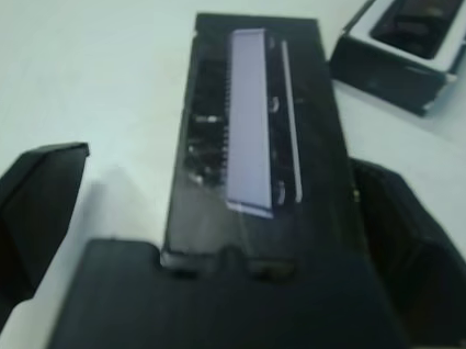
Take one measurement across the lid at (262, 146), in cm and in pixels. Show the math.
Physical size ≈ 5.3 cm
Edges: (178, 143), (346, 149)
Size in pixels = sqrt((346 - 178)^2 + (149 - 143)^2) = 168 px
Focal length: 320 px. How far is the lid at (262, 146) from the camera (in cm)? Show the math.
Distance = focal length * physical size / size in pixels = 320 * 5.3 / 168 = 10.1 cm
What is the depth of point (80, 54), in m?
0.169
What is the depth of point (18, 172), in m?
0.084
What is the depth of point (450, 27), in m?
0.149
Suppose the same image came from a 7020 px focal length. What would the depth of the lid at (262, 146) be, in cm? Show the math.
Distance = focal length * physical size / size in pixels = 7020 * 5.3 / 168 = 221.5 cm
